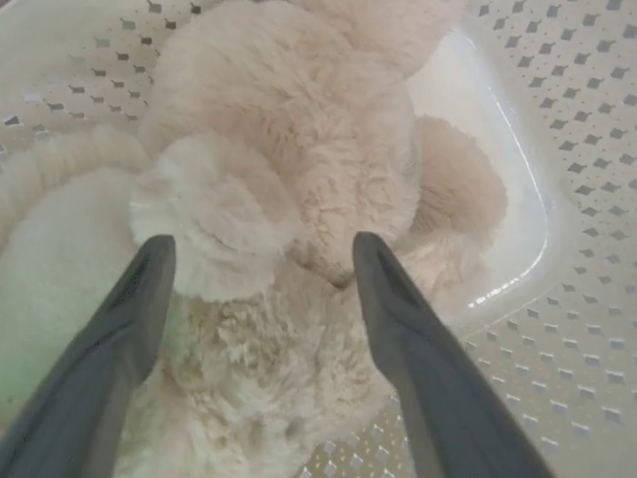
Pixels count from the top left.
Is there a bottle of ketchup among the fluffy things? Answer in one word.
No
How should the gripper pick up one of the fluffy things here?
Close the fingers gently around a soft, thick part and lift slowly so the fur isn't pulled.
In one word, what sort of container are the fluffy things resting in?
Basket
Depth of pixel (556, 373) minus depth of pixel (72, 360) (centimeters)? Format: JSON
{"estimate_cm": 14.1}
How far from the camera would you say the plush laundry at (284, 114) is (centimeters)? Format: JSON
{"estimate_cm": 14.7}
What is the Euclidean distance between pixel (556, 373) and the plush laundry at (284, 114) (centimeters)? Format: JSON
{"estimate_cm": 17.0}
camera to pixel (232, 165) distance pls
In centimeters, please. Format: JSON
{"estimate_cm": 12.6}
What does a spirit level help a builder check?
It shows whether a surface is perfectly horizontal or vertical.
